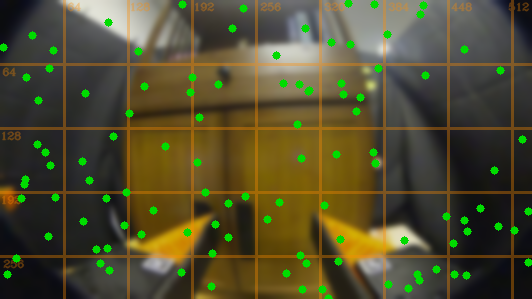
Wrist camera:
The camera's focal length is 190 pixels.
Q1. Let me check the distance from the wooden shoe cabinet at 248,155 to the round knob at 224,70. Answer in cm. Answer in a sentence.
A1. The wooden shoe cabinet at 248,155 and the round knob at 224,70 sit about 19.5 centimeters from each other.

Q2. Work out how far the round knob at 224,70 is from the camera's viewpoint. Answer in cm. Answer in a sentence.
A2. The round knob at 224,70 lies at roughly 33.1 centimeters from the camera.

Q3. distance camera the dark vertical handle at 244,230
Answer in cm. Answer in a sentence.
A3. In camera coordinates, the dark vertical handle at 244,230 has a depth of 31.9 centimeters.

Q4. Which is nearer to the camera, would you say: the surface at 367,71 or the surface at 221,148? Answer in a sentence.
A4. Comparing the surface at 367,71 and the surface at 221,148, the smaller distance from the camera belongs to the surface at 221,148.

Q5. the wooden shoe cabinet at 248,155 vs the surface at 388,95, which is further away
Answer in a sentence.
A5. Given the wooden shoe cabinet at 248,155 and the surface at 388,95, the farther one from the lens is the surface at 388,95.

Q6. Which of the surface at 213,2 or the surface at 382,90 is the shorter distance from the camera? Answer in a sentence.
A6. The surface at 213,2 and the surface at 382,90 differ in depth, and the closer of them is the surface at 213,2.

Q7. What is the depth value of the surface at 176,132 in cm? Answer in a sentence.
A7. The surface at 176,132 appears at a camera distance of 35.6 centimeters.

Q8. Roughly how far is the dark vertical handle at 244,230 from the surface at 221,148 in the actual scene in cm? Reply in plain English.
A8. Straight-line distance, the dark vertical handle at 244,230 to the surface at 221,148: 18.0 centimeters.

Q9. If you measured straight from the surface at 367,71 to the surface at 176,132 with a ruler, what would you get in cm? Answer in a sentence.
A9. Between the surface at 367,71 and the surface at 176,132, the distance is 129.8 centimeters.

